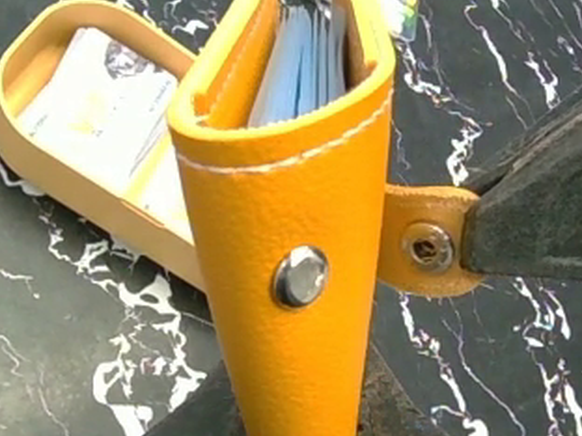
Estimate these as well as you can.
[INFO] deeper of point (437,304) and point (133,297): point (437,304)
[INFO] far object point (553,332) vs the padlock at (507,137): not in frame
[INFO] card holder in frame: yes
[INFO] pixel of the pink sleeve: not in view
